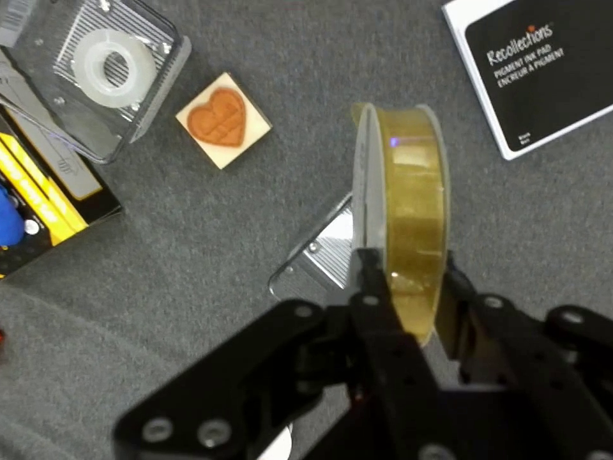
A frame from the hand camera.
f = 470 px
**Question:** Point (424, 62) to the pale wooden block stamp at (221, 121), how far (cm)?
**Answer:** 15.7 centimeters

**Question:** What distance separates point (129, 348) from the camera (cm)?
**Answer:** 44.7 centimeters

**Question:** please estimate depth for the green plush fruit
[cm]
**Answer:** No green plush fruit in view, so I can't say.

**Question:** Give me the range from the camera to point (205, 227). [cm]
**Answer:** 40.3 centimeters

